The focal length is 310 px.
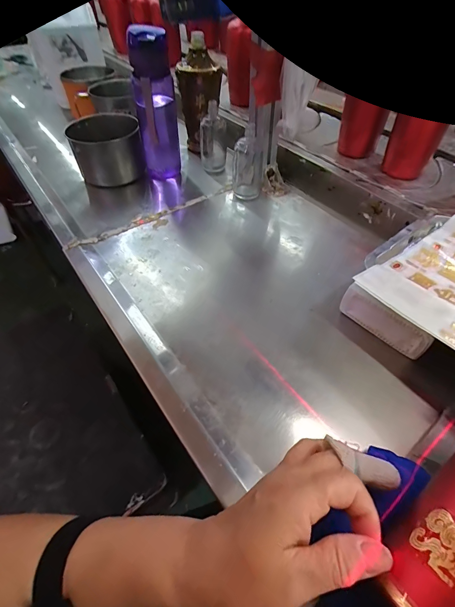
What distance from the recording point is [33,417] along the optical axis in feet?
2.226

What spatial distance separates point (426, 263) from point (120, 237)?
17.41 inches

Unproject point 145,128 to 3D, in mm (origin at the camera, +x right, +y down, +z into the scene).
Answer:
(-144, -308, 544)

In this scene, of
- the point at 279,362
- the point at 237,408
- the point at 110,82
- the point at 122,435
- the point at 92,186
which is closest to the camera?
the point at 237,408

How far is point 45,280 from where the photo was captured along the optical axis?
3.882 feet

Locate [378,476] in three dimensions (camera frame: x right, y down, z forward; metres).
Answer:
(0.107, 0.122, 0.218)

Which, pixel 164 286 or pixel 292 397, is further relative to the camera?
pixel 164 286

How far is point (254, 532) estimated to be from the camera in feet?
0.591

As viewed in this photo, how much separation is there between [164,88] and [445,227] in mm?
491

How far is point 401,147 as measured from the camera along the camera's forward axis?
0.546 metres

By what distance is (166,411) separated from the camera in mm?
313

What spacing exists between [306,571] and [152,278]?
35.8 cm

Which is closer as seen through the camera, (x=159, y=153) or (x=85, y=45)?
(x=159, y=153)

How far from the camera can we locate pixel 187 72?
0.576m

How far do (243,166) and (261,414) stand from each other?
0.462m

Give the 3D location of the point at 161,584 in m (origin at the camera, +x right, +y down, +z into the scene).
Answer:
(-0.040, 0.170, 0.187)

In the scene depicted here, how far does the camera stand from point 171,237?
494 mm

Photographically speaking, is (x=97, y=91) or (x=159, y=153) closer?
(x=159, y=153)

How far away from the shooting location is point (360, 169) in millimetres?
587

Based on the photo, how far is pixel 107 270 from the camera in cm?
43.9

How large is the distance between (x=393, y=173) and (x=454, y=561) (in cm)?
59.7

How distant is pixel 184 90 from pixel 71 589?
72.9 cm

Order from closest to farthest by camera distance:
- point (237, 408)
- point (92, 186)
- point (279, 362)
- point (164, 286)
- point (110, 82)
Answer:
point (237, 408) → point (279, 362) → point (164, 286) → point (92, 186) → point (110, 82)
